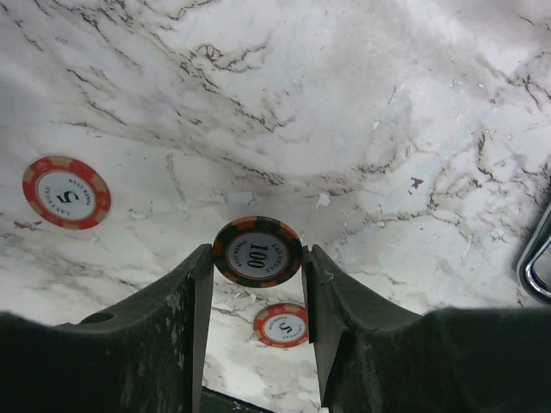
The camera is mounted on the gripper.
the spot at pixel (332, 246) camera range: 187mm.
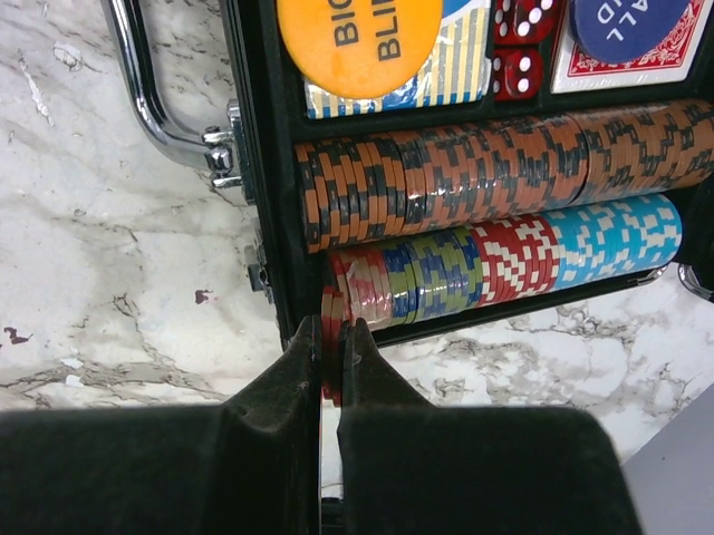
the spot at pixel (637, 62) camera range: 171mm.
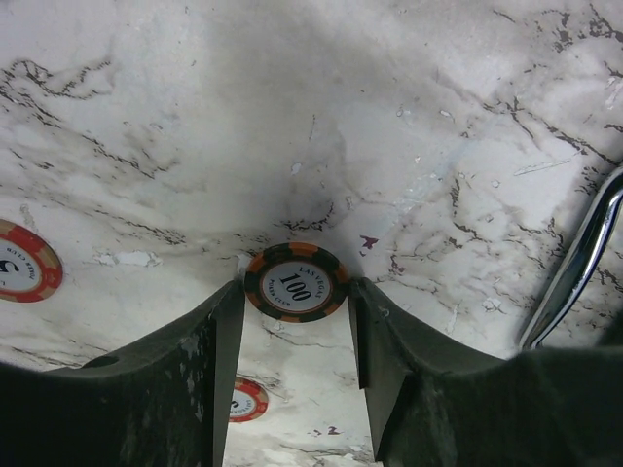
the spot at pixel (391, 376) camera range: 75mm.
